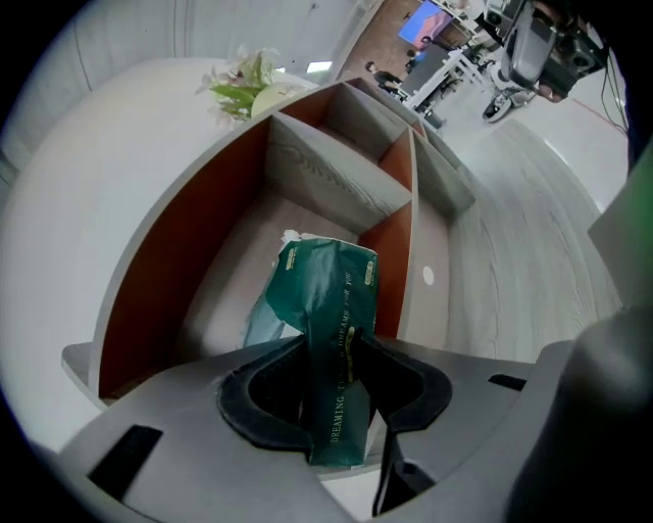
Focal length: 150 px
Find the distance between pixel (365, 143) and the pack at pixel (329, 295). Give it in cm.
47.4 cm
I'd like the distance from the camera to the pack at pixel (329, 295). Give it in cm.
9.8 cm
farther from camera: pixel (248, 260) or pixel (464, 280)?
pixel (464, 280)
